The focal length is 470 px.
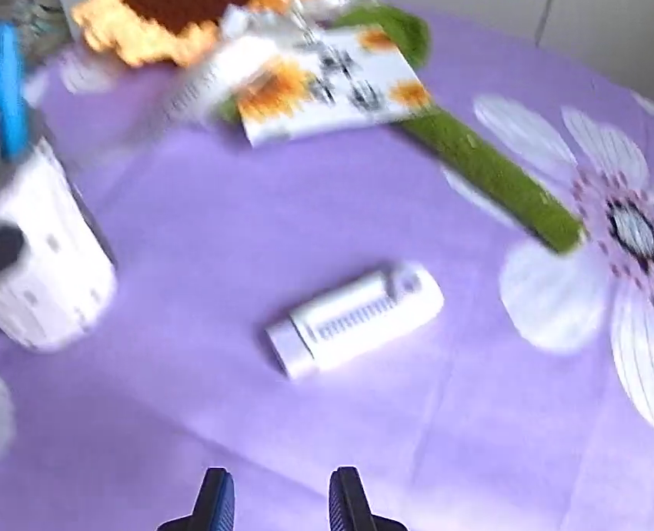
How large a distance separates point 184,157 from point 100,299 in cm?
10.5

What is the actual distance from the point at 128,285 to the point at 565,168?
0.896 feet

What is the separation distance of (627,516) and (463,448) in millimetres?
91

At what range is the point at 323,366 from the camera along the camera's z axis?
187mm

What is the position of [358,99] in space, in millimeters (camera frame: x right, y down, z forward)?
(19, -96, 263)

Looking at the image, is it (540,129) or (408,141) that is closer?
(408,141)

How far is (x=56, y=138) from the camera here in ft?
0.931

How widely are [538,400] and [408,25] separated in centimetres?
28.6

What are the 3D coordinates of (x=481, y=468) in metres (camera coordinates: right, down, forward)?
(0.065, 0.080, 0.174)

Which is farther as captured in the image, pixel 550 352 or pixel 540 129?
pixel 540 129

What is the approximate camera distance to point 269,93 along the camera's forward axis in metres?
0.262

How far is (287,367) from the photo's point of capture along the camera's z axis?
18.5 cm

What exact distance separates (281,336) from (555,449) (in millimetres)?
130

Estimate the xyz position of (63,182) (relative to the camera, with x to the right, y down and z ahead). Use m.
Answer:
(-0.101, -0.037, 0.165)

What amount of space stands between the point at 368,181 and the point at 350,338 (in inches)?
4.14

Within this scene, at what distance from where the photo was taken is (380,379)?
0.639 ft

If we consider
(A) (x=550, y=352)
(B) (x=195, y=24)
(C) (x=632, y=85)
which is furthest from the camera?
(C) (x=632, y=85)

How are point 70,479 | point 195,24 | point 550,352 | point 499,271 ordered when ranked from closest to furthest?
point 70,479 → point 550,352 → point 499,271 → point 195,24

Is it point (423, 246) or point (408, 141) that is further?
point (408, 141)

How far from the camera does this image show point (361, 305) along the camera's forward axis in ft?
0.654

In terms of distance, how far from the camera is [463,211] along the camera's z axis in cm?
25.4

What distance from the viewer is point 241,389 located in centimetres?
18.8

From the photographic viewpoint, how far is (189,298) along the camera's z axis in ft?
0.698
